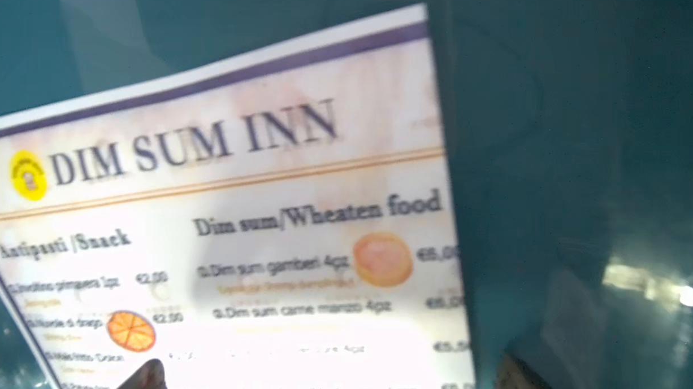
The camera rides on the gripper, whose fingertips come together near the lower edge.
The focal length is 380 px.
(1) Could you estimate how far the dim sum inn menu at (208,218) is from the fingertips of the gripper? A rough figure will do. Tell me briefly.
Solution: The dim sum inn menu is 2 inches away.
